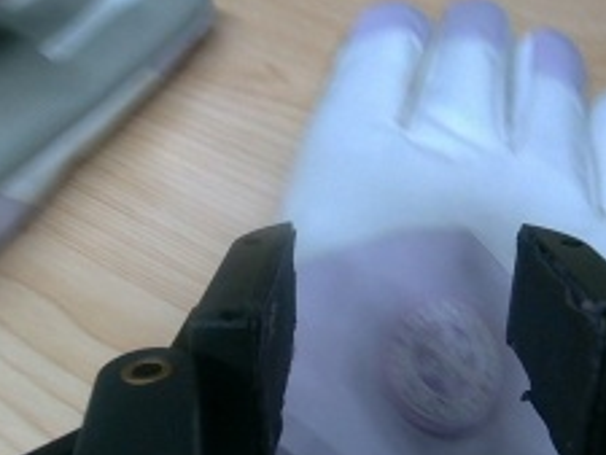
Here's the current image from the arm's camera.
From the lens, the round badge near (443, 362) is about 0.123 m away.
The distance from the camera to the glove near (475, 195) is 0.145 m.
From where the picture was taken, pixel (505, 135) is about 0.157 m away.
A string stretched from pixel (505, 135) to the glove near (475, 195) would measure 0.023 m.
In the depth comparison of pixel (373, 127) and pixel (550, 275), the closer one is pixel (550, 275).
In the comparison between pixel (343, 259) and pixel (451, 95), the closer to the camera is pixel (343, 259).
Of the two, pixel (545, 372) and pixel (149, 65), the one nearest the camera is pixel (545, 372).
